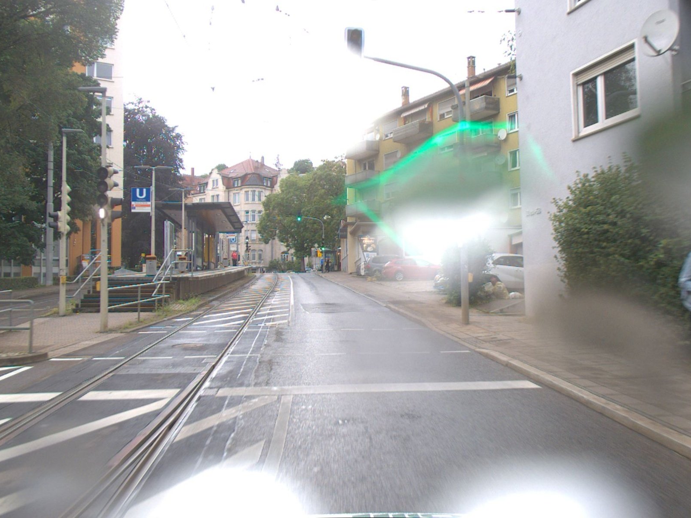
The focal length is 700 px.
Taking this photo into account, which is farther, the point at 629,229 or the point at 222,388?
the point at 629,229

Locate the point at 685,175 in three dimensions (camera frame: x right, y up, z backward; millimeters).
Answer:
(4416, 1040, -8903)

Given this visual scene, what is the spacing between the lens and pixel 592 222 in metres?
11.5

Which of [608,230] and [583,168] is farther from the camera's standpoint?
[583,168]

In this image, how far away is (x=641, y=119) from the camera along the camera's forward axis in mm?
13028

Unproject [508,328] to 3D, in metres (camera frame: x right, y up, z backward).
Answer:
(3.30, -1.35, -13.98)

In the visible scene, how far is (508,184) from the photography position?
52.5 meters

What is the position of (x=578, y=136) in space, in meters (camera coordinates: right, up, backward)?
(5.12, 2.58, -15.14)

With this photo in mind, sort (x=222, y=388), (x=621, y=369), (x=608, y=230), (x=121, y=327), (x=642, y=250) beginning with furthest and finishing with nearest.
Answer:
(x=121, y=327)
(x=608, y=230)
(x=642, y=250)
(x=621, y=369)
(x=222, y=388)

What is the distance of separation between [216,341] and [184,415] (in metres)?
5.96

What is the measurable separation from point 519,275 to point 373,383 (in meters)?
16.7

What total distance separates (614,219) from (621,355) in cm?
213

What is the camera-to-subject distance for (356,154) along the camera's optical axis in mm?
68180

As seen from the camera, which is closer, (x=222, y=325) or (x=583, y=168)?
(x=583, y=168)

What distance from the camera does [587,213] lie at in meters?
11.5

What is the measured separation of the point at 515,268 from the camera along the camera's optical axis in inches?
950

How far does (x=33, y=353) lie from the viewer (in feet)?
35.8

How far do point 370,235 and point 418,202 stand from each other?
29.7ft

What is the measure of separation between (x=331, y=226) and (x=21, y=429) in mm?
73352

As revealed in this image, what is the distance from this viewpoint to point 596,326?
39.7ft

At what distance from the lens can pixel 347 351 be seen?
11.5m

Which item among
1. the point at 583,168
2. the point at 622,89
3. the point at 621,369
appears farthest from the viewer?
the point at 622,89

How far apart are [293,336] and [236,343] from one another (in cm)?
153
